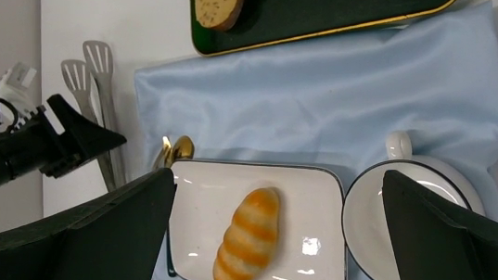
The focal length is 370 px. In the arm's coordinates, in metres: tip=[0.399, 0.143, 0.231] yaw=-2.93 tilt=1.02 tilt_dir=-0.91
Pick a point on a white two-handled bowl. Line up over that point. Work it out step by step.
White two-handled bowl: pixel (366, 232)
Where the gripper would land: (407, 154)
Gap right in the picture ≈ -0.040 m
Gap up in the picture ≈ -0.070 m
Picture right, in the arm's axes = (cos(yaw), sin(yaw)) = (cos(-2.93), sin(-2.93)) = (-0.978, -0.210)
Picture up, in the arm's axes = (-sin(yaw), cos(yaw)) = (0.210, -0.978)
Move = gap right × picture right + gap up × picture up = -0.040 × (-0.978, -0.210) + (-0.070) × (0.210, -0.978) = (0.024, 0.077) m
Target = tip + move = (0.399, 0.143) + (0.024, 0.077) = (0.423, 0.220) m
Length of the move = √(0.024² + 0.077²) = 0.081 m
Lined up already (within 0.02 m)? 0.081 ≥ 0.02, so no
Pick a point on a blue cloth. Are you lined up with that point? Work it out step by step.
Blue cloth: pixel (321, 100)
Where the gripper would land: (407, 154)
Gap right in the picture ≈ -0.096 m
Gap up in the picture ≈ 0.048 m
Picture right, in the arm's axes = (cos(yaw), sin(yaw)) = (cos(-2.93), sin(-2.93)) = (-0.978, -0.210)
Picture up, in the arm's axes = (-sin(yaw), cos(yaw)) = (0.210, -0.978)
Move = gap right × picture right + gap up × picture up = -0.096 × (-0.978, -0.210) + 0.048 × (0.210, -0.978) = (0.104, -0.027) m
Target = tip + move = (0.399, 0.143) + (0.104, -0.027) = (0.503, 0.116) m
Length of the move = √(0.104² + (-0.027)²) = 0.107 m
Lined up (within 0.02 m)? 0.107 ≥ 0.02, so no
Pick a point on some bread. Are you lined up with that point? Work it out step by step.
Bread: pixel (247, 250)
Where the gripper would land: (407, 154)
Gap right in the picture ≈ -0.164 m
Gap up in the picture ≈ -0.107 m
Picture right, in the arm's axes = (cos(yaw), sin(yaw)) = (cos(-2.93), sin(-2.93)) = (-0.978, -0.210)
Picture up, in the arm's axes = (-sin(yaw), cos(yaw)) = (0.210, -0.978)
Move = gap right × picture right + gap up × picture up = -0.164 × (-0.978, -0.210) + (-0.107) × (0.210, -0.978) = (0.138, 0.139) m
Target = tip + move = (0.399, 0.143) + (0.138, 0.139) = (0.537, 0.282) m
Length of the move = √(0.138² + 0.139²) = 0.196 m
Lined up (within 0.02 m)? 0.196 ≥ 0.02, so no
